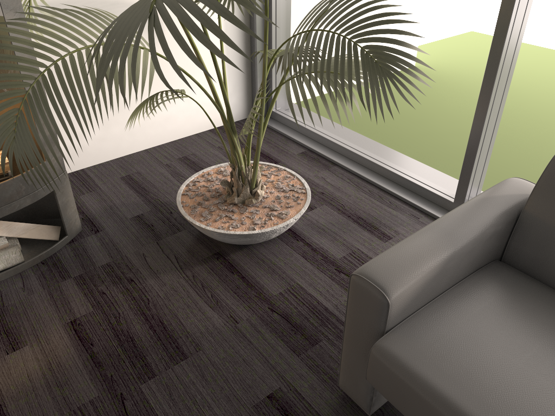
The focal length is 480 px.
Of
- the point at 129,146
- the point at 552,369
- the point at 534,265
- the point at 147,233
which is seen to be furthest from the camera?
the point at 129,146

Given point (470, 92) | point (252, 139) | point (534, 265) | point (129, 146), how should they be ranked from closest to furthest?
1. point (534, 265)
2. point (129, 146)
3. point (252, 139)
4. point (470, 92)

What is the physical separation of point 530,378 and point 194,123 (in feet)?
8.16

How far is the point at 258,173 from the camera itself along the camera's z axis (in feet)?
7.15

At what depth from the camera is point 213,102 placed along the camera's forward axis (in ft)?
6.30

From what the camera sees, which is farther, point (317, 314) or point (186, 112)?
point (186, 112)

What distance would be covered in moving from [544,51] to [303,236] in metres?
3.94

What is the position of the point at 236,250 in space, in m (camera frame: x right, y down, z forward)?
(-0.19, 0.28, 2.18)

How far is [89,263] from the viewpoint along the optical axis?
2101 mm

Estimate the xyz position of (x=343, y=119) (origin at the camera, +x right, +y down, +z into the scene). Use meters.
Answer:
(0.47, -0.50, 3.41)

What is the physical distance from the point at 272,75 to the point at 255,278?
164 cm

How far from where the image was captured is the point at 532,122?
3.37 meters

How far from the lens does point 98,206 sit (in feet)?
8.12

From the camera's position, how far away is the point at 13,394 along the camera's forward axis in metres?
1.56

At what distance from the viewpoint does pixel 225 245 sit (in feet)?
7.24

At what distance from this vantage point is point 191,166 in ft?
9.28

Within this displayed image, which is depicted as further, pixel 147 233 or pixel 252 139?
pixel 252 139

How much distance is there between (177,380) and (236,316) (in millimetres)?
334

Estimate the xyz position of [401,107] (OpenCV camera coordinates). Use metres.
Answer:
(0.93, -0.61, 3.59)

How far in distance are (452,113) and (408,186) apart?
1.21 m

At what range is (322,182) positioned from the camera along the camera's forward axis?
2.68 m

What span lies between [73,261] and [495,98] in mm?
1963
